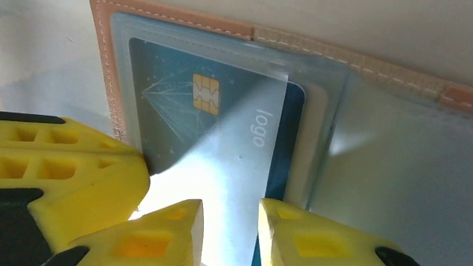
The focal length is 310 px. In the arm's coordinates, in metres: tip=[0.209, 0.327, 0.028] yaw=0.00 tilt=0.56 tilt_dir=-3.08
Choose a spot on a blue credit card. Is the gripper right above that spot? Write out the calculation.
Blue credit card: at (208, 108)
Going straight down, the gripper lands at: (239, 205)
Offset right in the image ≈ -0.011 m
Offset up in the image ≈ 0.032 m
Image right, in the arm's axes = (cos(yaw), sin(yaw)) = (cos(0.00), sin(0.00)) = (1.000, 0.000)
Image up, in the arm's axes = (-sin(yaw), cos(yaw)) = (0.000, 1.000)
Move = offset right * image right + offset up * image up = -0.011 * (1.000, 0.000) + 0.032 * (0.000, 1.000) = (-0.011, 0.032) m
Target = tip + move = (0.209, 0.327) + (-0.011, 0.032) = (0.198, 0.359) m
Length of the move = sqrt((-0.011)^2 + 0.032^2) = 0.034 m
Lined up (within 0.02 m)? 0.034 >= 0.02, so no
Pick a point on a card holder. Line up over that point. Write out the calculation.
Card holder: at (392, 159)
Going straight down, the gripper lands at: (239, 205)
Offset right in the image ≈ 0.036 m
Offset up in the image ≈ 0.029 m
Image right, in the arm's axes = (cos(yaw), sin(yaw)) = (cos(0.00), sin(0.00)) = (1.000, 0.000)
Image up, in the arm's axes = (-sin(yaw), cos(yaw)) = (0.000, 1.000)
Move = offset right * image right + offset up * image up = 0.036 * (1.000, 0.000) + 0.029 * (0.000, 1.000) = (0.036, 0.029) m
Target = tip + move = (0.209, 0.327) + (0.036, 0.029) = (0.245, 0.356) m
Length of the move = sqrt(0.036^2 + 0.029^2) = 0.046 m
Lined up before moving (within 0.02 m)? 0.046 >= 0.02, so no
